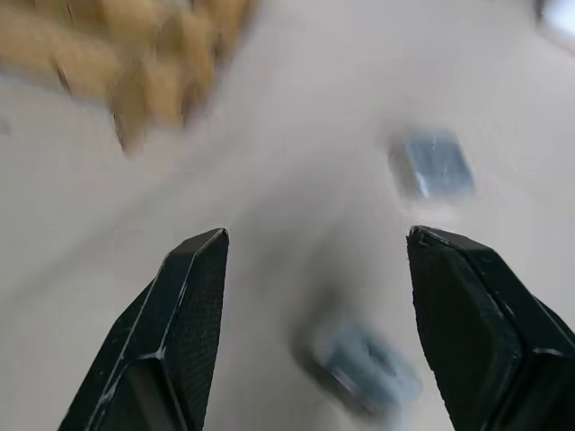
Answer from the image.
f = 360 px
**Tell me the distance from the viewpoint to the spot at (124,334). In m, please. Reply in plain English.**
The spot at (124,334) appears at a camera distance of 0.061 m.

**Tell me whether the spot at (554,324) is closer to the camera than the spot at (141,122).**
yep

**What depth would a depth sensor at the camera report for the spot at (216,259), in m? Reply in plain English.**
The spot at (216,259) is at a depth of 0.089 m.

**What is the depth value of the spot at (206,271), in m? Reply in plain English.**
From the lens, the spot at (206,271) is about 0.079 m away.

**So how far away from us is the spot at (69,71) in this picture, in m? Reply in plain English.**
The range from the camera to the spot at (69,71) is 0.182 m.

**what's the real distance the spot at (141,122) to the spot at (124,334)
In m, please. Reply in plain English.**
The straight-line distance between the spot at (141,122) and the spot at (124,334) is 0.153 m.

